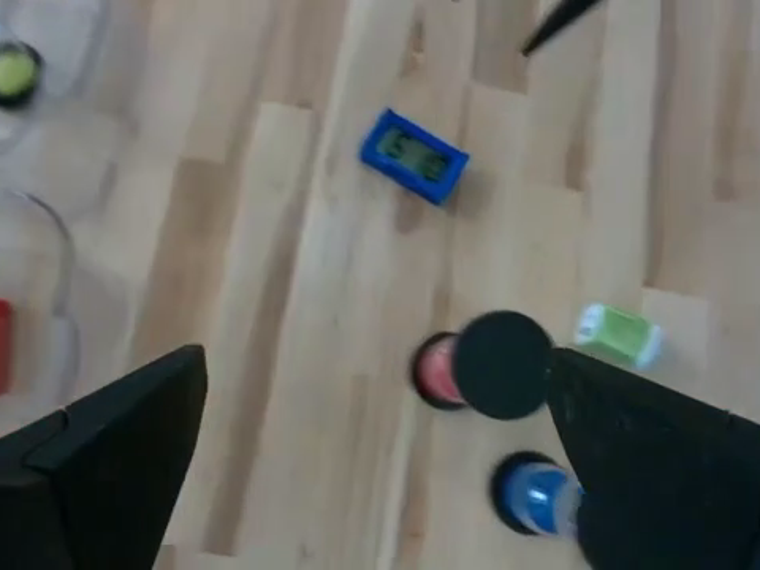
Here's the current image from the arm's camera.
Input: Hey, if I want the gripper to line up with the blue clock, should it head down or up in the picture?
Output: up
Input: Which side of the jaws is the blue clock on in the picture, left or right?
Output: right
